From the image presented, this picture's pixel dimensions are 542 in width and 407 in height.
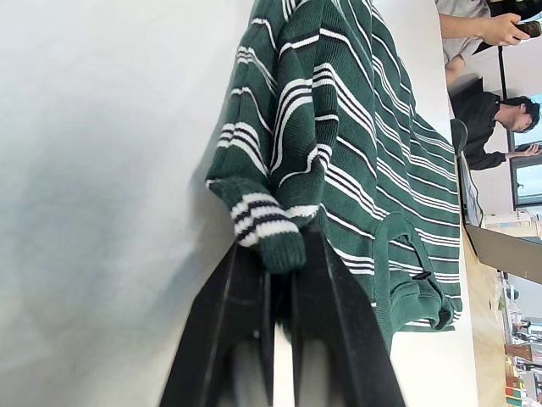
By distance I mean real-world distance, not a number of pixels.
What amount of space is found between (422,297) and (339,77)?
0.615 ft

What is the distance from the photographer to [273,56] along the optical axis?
11.9 cm

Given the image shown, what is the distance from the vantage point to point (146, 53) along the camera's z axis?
0.089m

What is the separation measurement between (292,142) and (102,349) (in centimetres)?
9.1

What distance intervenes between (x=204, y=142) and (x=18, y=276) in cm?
6.5

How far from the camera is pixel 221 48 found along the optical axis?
0.353 ft

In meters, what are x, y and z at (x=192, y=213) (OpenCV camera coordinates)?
(-0.029, -0.001, 0.091)

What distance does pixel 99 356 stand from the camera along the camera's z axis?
2.81 inches

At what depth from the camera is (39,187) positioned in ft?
0.220

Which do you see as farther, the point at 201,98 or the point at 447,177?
the point at 447,177

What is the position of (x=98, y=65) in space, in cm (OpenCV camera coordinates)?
(-5.4, -4.6, 7.9)

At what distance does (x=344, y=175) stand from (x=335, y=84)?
1.83 inches

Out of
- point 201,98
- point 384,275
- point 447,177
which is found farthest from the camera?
point 447,177

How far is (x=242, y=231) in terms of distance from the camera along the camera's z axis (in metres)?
0.073

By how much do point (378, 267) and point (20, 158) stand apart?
0.174 meters

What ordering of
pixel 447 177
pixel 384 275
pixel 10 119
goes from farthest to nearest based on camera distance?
pixel 447 177 → pixel 384 275 → pixel 10 119

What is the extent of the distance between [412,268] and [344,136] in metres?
0.141

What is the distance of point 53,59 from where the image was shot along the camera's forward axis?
72 millimetres

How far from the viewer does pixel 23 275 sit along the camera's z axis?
0.063 m

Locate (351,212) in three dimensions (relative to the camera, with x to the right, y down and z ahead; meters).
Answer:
(0.044, -0.002, 0.146)

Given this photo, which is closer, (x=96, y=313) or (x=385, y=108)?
(x=96, y=313)

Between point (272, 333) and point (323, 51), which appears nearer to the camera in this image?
point (272, 333)

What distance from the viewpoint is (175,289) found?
8.5cm
